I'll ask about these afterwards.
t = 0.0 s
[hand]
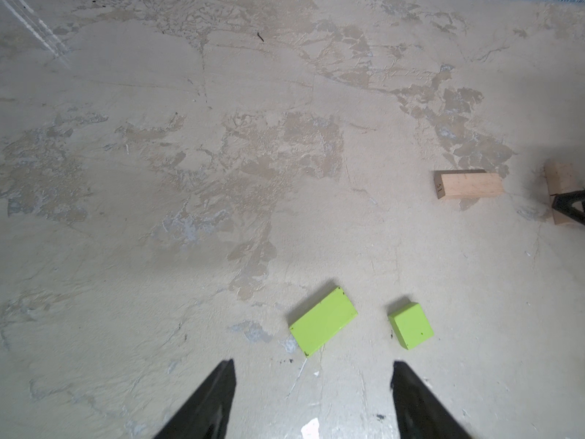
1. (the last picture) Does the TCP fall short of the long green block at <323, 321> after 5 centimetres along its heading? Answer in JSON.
{"result": true}
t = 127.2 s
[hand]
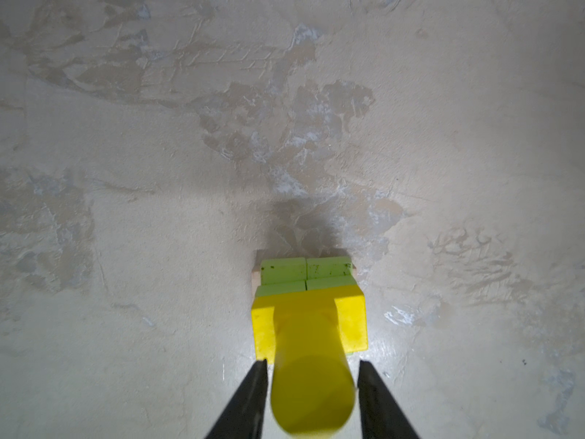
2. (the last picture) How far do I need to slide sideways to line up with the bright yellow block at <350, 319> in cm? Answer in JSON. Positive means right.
{"right_cm": 2.1}
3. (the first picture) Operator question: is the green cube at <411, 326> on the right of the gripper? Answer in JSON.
{"result": true}
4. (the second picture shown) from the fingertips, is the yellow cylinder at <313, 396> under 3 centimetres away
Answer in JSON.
{"result": true}
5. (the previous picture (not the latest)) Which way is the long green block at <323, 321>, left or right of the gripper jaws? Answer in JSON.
{"result": "right"}
